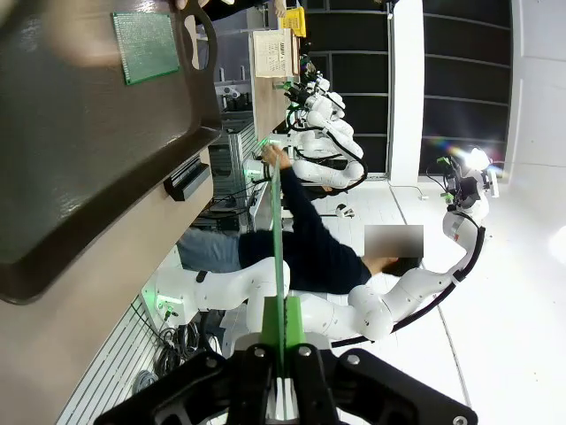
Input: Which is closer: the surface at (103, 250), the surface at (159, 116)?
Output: the surface at (159, 116)
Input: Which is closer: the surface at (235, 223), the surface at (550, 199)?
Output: the surface at (235, 223)
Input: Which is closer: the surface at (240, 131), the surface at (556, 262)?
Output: the surface at (240, 131)
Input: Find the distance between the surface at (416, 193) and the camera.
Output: 5.82 m
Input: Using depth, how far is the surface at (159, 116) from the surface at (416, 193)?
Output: 6.11 m
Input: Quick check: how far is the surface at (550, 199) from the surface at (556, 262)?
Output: 1.33 m
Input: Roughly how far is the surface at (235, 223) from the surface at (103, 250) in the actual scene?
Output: 1.52 m
